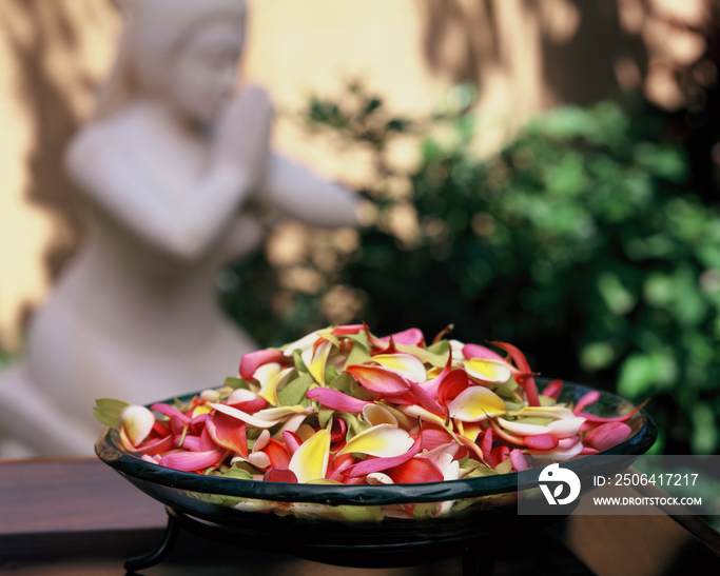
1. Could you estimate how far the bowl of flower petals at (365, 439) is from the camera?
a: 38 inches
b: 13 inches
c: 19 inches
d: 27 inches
d
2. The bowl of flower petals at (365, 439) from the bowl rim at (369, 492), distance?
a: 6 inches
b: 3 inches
b
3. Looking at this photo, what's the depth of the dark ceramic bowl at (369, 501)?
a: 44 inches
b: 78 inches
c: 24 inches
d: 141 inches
c
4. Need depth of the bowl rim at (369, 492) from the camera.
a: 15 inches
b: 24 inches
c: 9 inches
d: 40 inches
b
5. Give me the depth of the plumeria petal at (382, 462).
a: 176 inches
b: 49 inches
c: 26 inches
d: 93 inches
c
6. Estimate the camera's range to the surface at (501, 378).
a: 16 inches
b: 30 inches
b
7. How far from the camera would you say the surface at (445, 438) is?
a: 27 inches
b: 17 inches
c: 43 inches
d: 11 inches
a
